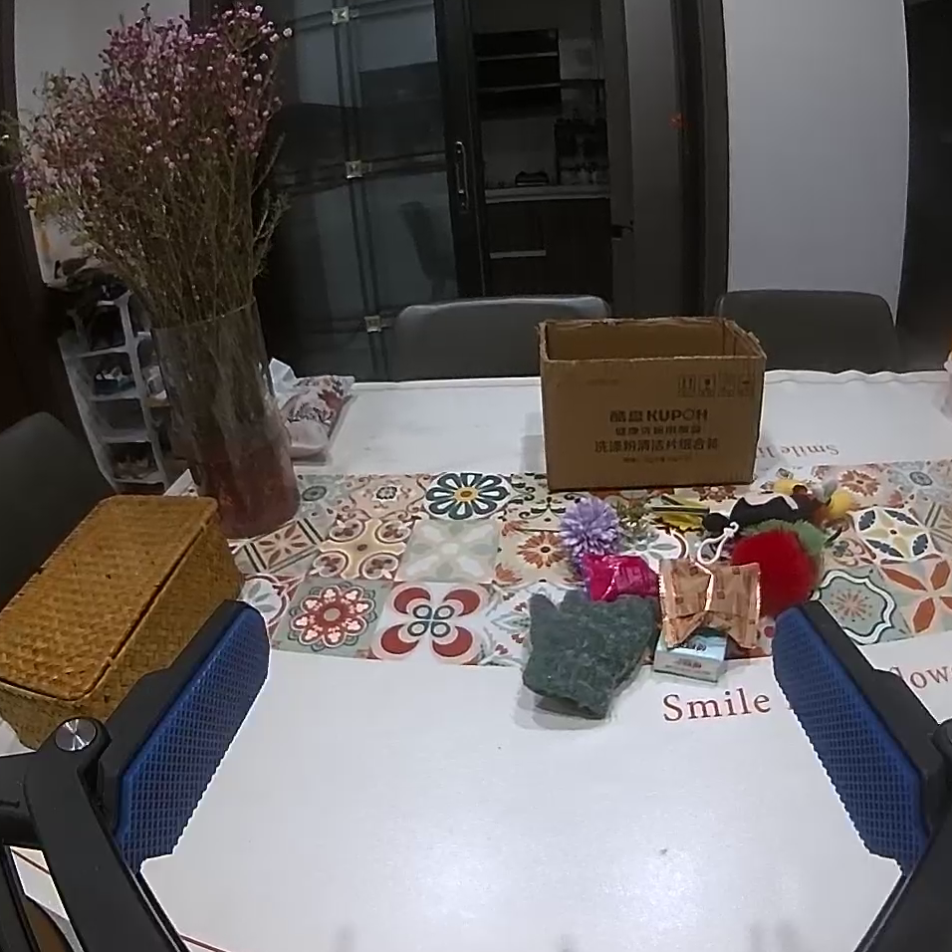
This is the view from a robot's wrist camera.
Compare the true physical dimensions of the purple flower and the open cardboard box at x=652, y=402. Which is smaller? the purple flower
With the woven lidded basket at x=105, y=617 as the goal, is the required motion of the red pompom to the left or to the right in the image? left
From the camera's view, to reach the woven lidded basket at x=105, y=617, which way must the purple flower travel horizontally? left
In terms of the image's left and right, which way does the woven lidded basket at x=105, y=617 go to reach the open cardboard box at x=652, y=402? right
